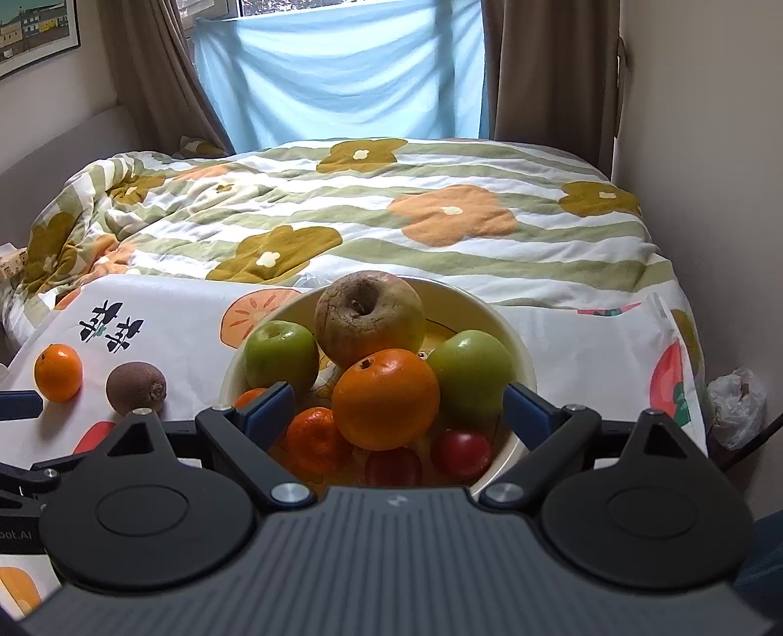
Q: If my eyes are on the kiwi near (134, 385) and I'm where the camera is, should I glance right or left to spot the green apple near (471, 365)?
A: right
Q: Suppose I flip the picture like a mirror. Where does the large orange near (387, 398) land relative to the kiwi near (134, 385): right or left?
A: left
